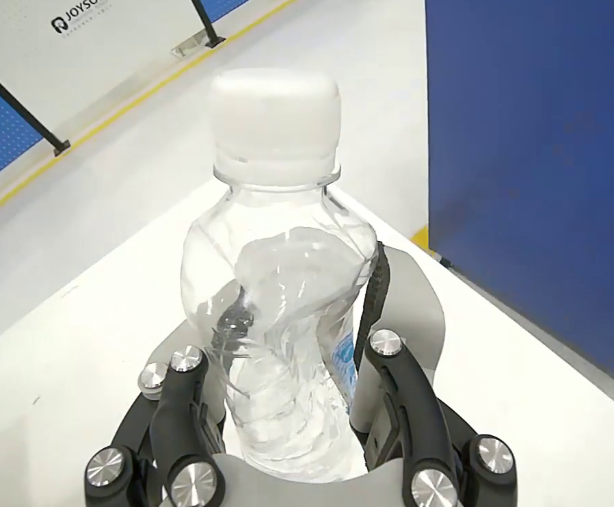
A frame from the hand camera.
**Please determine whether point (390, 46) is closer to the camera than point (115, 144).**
Yes

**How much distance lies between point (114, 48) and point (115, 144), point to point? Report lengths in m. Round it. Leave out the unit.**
0.7

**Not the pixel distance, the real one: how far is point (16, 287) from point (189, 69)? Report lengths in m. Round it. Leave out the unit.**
1.8

